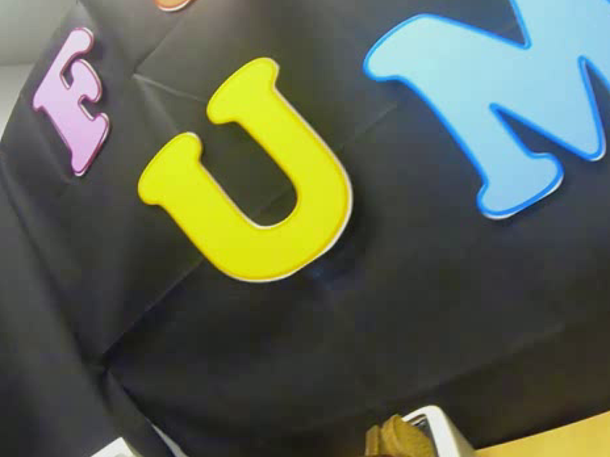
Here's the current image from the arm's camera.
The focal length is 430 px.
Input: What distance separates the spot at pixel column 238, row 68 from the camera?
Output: 58.8cm
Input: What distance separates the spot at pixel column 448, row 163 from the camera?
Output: 49.0cm
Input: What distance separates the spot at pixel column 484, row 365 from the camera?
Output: 52.1cm
